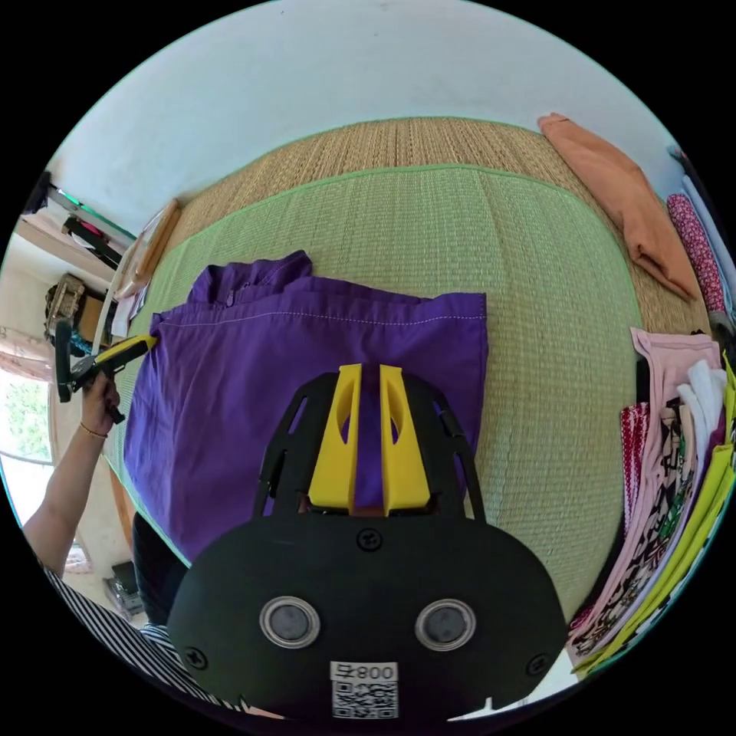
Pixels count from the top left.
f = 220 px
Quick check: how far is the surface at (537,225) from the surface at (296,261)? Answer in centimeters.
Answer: 35.2
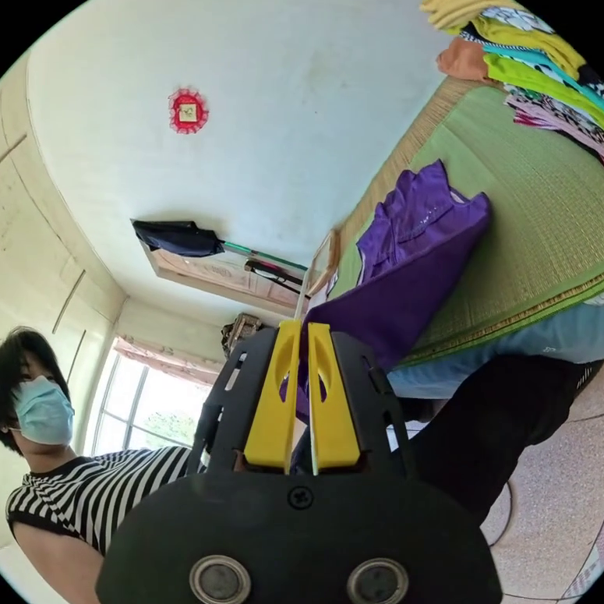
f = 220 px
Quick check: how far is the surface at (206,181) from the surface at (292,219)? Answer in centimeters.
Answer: 72.9
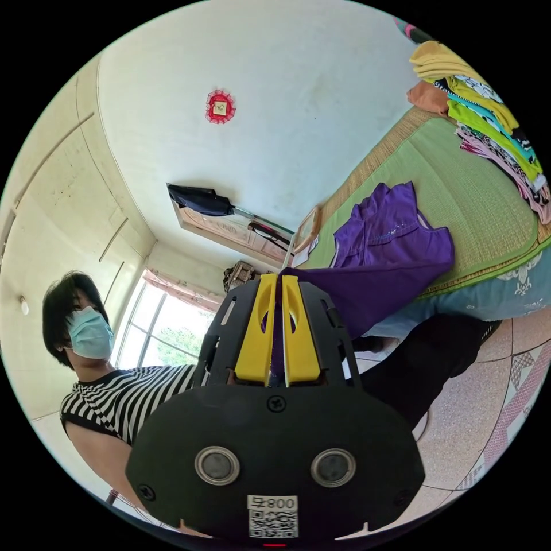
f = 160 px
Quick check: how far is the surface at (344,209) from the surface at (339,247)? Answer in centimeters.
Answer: 39.9
